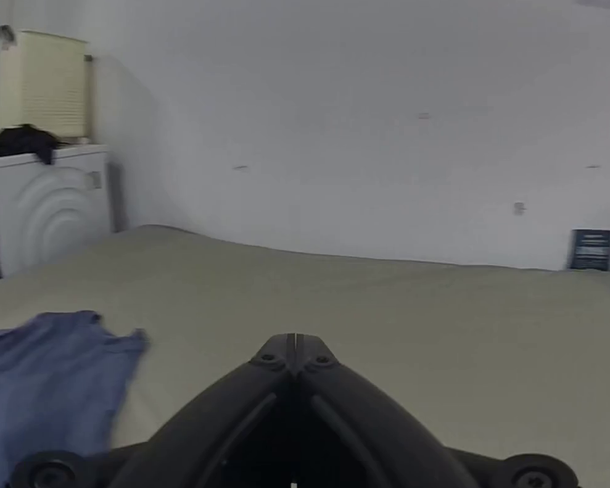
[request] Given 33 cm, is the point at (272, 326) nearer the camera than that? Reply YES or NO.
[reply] NO
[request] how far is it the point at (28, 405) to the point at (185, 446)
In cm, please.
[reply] Roughly 57.8 cm in a straight line.
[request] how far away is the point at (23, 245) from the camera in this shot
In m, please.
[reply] The camera is 0.940 m from the point at (23, 245).
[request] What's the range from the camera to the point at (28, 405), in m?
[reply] 0.405 m.
